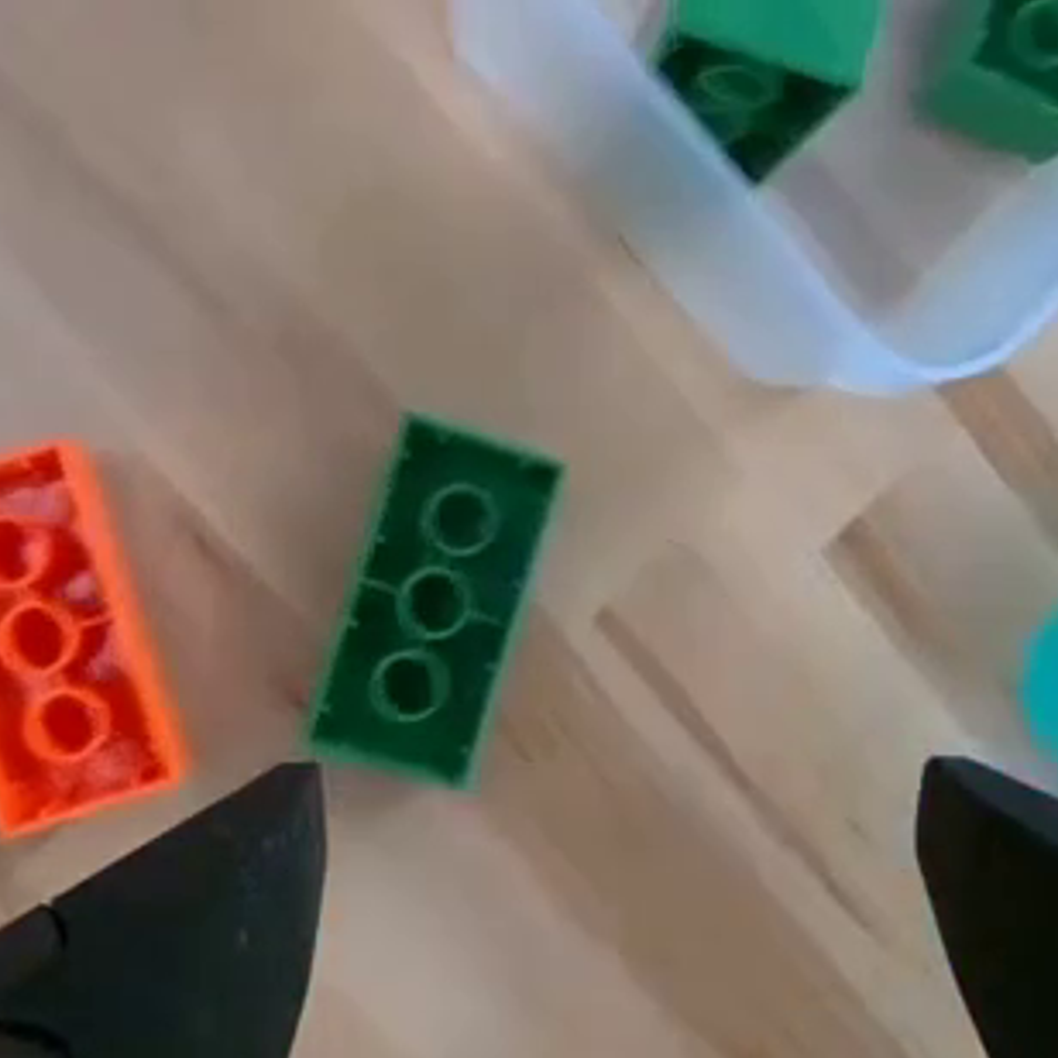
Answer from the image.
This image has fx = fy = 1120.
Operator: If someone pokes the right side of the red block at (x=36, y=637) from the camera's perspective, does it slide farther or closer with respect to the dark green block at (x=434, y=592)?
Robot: Farther
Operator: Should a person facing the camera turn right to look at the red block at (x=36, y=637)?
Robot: Yes
